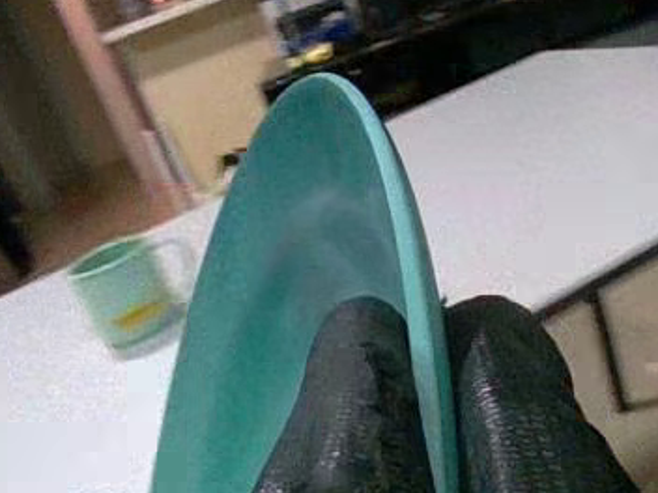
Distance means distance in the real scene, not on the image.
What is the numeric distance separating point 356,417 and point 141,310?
601mm

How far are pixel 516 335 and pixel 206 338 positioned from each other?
15.8cm

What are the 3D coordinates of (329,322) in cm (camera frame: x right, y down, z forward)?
(0.0, 0.8, 8.4)

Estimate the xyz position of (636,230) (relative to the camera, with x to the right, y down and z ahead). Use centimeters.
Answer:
(20.6, -1.1, 50.5)

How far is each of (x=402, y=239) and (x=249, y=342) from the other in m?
0.136

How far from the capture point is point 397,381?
0.241 feet

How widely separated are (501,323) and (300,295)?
0.378 feet

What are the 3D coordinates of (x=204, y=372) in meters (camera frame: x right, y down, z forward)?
(-0.037, 0.038, 0.229)

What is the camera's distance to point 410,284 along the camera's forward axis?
8.3 cm

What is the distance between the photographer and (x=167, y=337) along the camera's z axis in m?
0.639

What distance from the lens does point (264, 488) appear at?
0.066 metres

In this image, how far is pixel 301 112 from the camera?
0.166m

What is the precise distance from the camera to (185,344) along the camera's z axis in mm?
232

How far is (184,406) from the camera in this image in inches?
9.19

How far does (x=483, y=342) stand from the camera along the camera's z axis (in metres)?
0.080

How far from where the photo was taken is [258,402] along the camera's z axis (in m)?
0.219
